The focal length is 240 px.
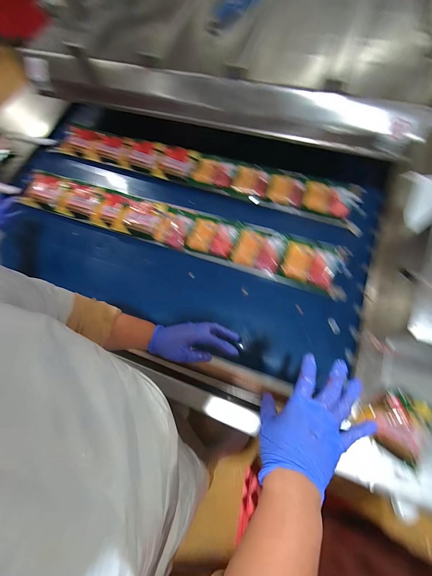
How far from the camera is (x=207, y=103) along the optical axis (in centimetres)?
70.2

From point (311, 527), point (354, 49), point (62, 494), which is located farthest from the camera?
point (354, 49)

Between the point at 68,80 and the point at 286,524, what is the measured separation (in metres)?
1.144

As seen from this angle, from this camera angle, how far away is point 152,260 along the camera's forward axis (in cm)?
74.7

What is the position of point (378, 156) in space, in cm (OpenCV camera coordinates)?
(44.2, -35.8, 66.4)

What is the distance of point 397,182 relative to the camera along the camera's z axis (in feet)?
2.313

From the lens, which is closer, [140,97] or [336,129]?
[336,129]

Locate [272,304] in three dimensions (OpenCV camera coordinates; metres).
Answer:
(0.158, 0.046, 0.683)

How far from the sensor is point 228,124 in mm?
703

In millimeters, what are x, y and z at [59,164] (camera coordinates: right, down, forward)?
(-578, -456, 902)

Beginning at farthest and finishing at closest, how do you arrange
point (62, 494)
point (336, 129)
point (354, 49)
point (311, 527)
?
1. point (354, 49)
2. point (336, 129)
3. point (311, 527)
4. point (62, 494)

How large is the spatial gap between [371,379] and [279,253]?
0.377 meters

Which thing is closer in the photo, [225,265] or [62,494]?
[62,494]

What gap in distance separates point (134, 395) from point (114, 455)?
3.64 inches

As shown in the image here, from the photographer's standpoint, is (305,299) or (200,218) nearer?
(305,299)

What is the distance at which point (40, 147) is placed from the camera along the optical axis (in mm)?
903

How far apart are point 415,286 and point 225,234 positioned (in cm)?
48.6

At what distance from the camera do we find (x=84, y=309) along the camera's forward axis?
17.38 inches

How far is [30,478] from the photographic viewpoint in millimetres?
156

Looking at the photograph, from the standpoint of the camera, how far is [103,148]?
0.877m

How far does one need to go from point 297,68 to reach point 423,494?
1.179 meters

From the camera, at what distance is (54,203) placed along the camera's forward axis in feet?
2.714

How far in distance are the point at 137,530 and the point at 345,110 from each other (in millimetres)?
859
